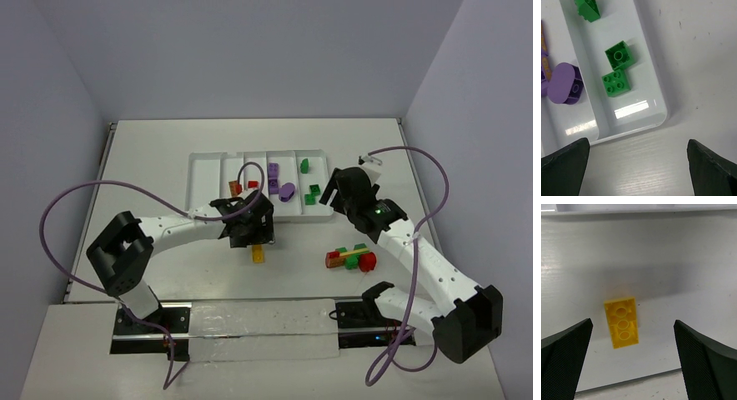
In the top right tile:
**Question:** Give the depth of the green bricks at 616,68 relative to the camera. [cm] A rough figure will do. Answer in a sentence.
**Answer:** Measured from the camera, the green bricks at 616,68 is 29 cm away.

**Question:** Relative to the hand, does the green bricks at 616,68 fall on the left or right? Answer in a sentence.
**Answer:** The lateral correction needed for the green bricks at 616,68 is to the left.

